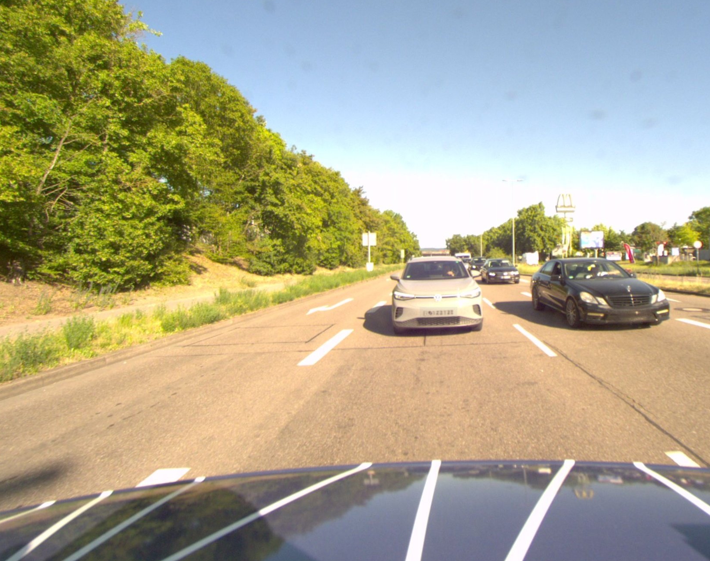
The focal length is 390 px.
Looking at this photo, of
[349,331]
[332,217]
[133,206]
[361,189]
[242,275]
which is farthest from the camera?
[361,189]

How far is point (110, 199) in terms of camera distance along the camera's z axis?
1468 cm

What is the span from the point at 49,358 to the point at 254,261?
1849cm

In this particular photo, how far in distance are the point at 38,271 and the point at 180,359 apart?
8088mm

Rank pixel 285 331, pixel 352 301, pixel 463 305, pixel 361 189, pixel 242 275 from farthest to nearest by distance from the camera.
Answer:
pixel 361 189, pixel 242 275, pixel 352 301, pixel 285 331, pixel 463 305

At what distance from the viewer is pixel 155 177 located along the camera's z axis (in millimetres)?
17003

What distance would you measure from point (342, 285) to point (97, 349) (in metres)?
15.1

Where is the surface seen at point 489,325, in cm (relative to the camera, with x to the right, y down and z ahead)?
(330, 110, 911)

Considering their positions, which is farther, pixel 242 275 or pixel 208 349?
pixel 242 275

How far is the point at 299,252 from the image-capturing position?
3024 centimetres

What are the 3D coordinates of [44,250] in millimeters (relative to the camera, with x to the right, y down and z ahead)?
(-9042, -961, 14147)

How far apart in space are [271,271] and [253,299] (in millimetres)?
10923

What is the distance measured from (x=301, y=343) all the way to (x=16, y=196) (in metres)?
8.87

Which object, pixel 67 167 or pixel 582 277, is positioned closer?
pixel 582 277

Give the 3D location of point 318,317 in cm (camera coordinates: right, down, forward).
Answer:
(-97, 112, 1276)

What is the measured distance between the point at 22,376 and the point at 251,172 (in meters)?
25.2

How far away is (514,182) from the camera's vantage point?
41.1m

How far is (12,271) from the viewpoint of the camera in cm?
1315

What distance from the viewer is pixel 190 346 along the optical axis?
9.46 meters

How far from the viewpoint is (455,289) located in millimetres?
8079

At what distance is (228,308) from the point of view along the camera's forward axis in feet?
39.9

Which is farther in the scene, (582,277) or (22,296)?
(22,296)

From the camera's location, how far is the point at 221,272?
23420mm
